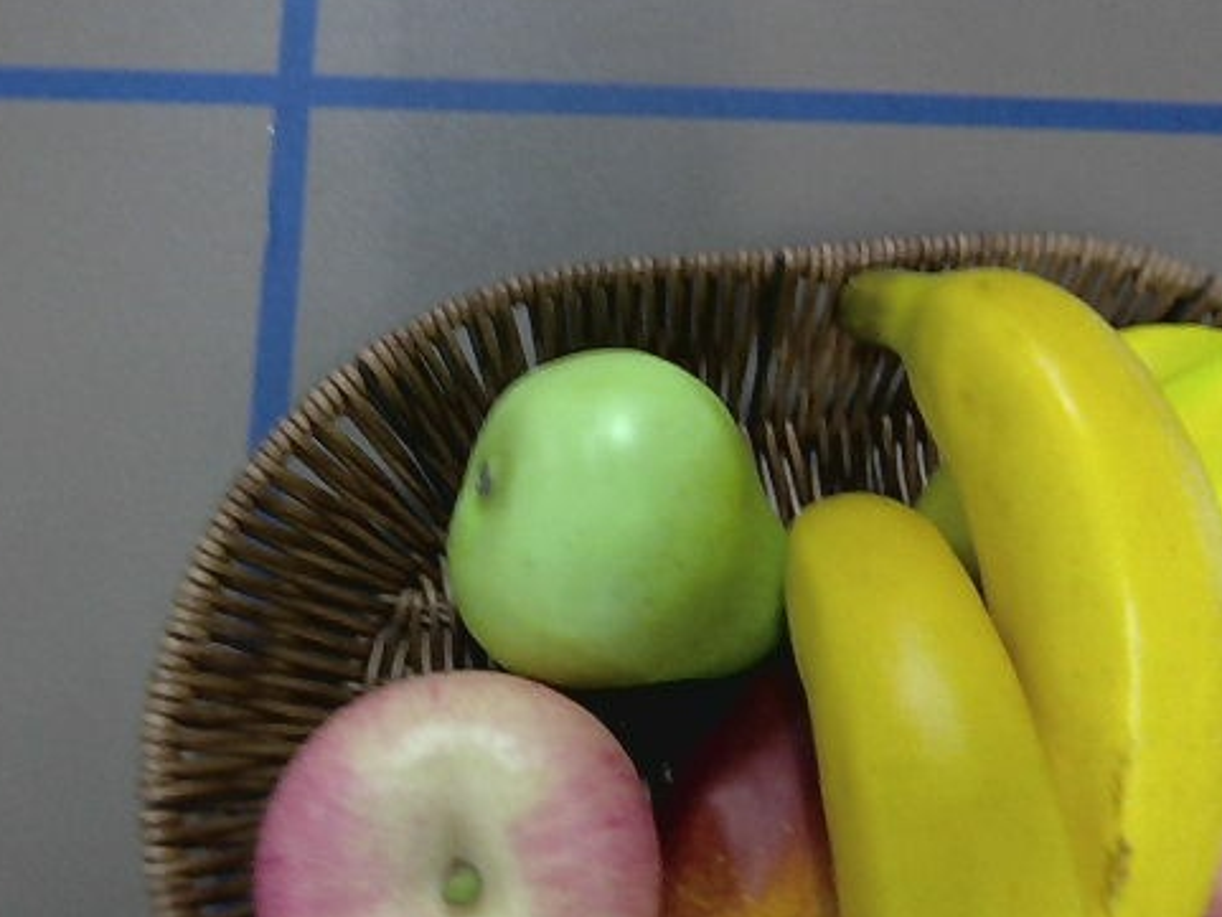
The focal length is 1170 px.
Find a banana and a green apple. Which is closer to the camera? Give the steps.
Banana: at (1098, 529), depth ≈ 20.1 cm
Green apple: at (618, 534), depth ≈ 23.6 cm
Compare the depths: 20.1 < 23.6
Answer: banana
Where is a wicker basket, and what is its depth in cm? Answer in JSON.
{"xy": [313, 593], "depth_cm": 28.2}
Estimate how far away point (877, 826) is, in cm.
20.1
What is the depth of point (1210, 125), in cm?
33.9
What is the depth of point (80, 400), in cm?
30.9
